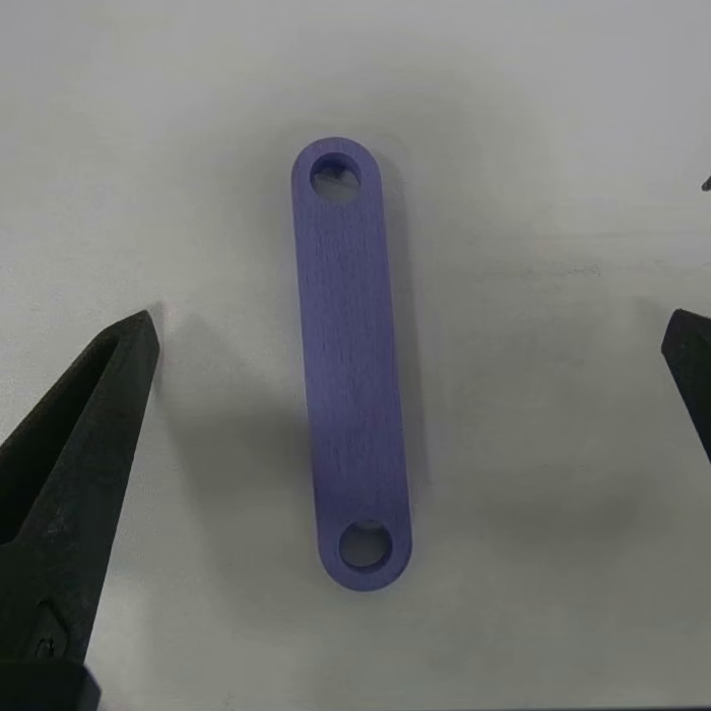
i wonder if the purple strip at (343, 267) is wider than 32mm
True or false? false
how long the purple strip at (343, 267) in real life approx. 88mm
